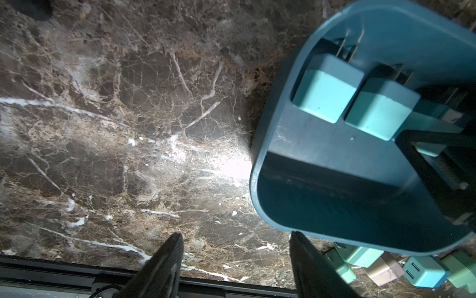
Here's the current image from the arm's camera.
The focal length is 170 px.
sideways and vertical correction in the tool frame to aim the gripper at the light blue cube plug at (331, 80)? right 0.079 metres / up 0.071 metres
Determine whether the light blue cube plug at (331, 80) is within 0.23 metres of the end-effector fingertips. yes
